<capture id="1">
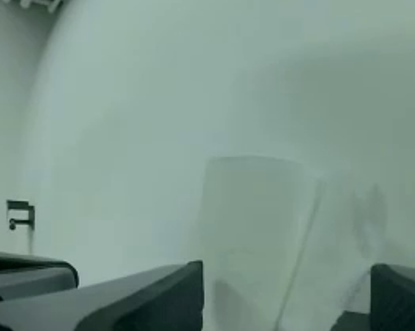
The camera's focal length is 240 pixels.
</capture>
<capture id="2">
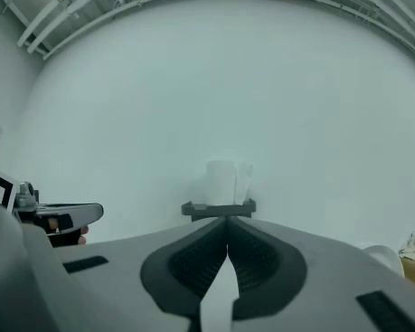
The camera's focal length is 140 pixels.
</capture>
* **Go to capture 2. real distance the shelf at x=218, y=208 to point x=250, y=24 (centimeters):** 89.8
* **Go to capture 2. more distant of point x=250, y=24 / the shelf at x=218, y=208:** point x=250, y=24
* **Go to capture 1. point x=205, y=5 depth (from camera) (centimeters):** 30.3
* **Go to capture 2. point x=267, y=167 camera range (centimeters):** 38.1
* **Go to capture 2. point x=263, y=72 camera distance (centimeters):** 42.0
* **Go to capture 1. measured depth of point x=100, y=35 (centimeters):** 58.9
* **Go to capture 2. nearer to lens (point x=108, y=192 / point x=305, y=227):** point x=305, y=227
